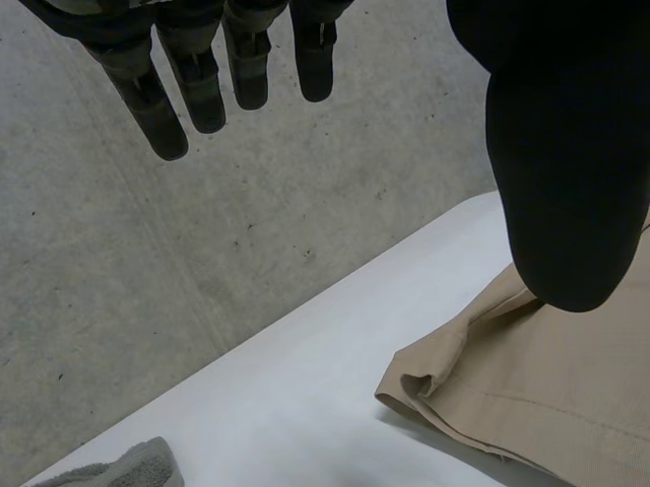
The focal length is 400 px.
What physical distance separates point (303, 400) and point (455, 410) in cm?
16.5

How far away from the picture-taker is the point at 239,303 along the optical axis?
2.209 ft

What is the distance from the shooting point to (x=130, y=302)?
0.596 metres

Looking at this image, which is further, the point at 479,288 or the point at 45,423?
the point at 45,423

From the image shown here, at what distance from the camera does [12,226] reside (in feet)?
1.755

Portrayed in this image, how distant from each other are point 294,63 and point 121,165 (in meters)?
0.368

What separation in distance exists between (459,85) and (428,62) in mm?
104

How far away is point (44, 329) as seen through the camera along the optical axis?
54.3 centimetres

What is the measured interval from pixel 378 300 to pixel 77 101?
52.4 centimetres

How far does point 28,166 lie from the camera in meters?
0.548

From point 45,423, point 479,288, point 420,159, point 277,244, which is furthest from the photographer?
point 420,159

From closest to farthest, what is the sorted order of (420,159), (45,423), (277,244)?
(45,423)
(277,244)
(420,159)

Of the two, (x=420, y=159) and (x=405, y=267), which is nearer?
(x=405, y=267)

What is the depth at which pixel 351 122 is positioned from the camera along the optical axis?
805 millimetres

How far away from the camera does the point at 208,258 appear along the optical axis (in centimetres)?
65.5

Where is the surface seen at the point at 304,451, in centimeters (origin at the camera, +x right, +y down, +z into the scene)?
(-1.7, 15.6, 30.1)

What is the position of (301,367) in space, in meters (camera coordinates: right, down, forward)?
(-0.028, 0.137, 0.451)

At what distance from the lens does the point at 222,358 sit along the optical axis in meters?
0.634

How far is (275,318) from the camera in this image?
700 mm

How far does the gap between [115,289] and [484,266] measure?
1.698 ft

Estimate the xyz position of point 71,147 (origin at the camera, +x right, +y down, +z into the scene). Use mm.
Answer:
(-369, -144, 574)

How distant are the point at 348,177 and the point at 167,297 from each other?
40.4 cm

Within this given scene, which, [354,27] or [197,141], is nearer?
[197,141]
